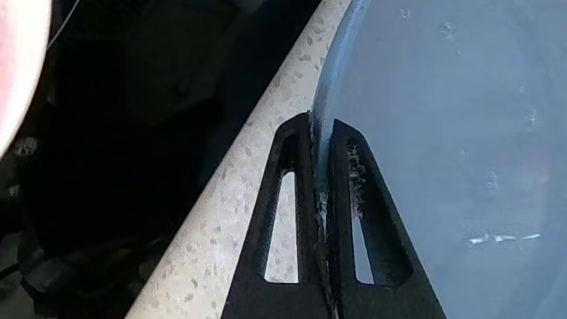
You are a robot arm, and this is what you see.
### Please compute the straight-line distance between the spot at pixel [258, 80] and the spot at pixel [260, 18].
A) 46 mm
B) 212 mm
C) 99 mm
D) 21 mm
D

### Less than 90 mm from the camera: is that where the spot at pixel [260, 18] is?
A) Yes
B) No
B

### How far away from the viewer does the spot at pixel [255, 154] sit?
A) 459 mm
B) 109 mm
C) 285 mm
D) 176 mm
D

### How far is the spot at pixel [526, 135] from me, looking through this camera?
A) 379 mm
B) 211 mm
B

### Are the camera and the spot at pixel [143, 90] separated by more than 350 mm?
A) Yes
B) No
B

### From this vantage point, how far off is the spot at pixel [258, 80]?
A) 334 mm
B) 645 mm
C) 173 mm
C

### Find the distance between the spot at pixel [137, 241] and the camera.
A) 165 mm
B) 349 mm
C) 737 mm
A

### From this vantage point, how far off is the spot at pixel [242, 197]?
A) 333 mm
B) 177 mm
B

